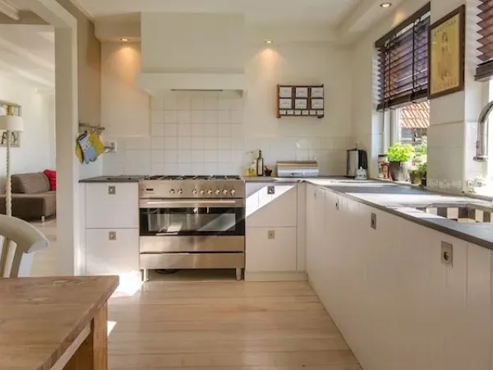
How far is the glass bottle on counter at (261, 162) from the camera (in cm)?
419.9
